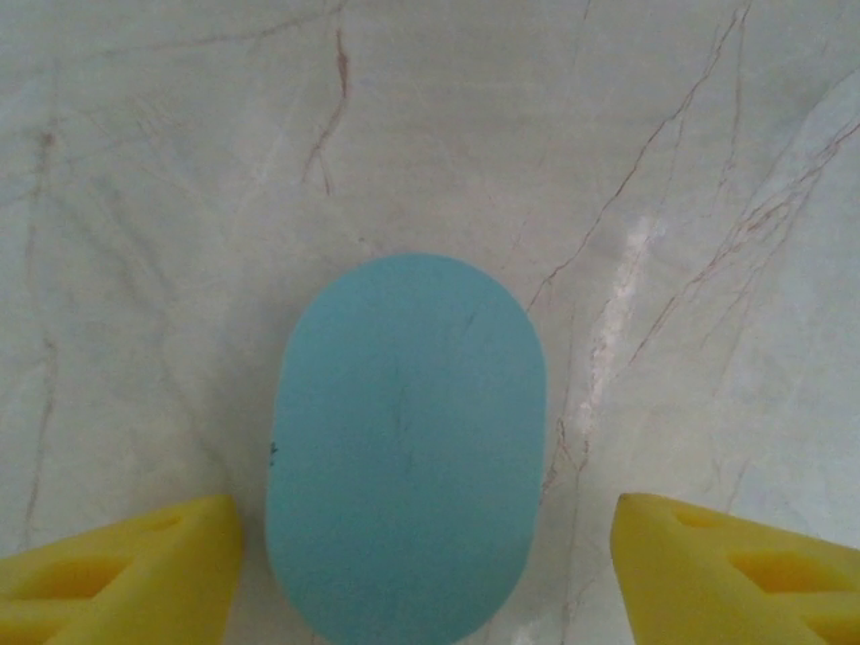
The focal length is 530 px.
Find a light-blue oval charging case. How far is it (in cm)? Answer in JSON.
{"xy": [407, 466], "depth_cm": 7.5}
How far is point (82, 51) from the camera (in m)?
0.093
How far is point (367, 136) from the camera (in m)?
0.099
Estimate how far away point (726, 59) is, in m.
0.110
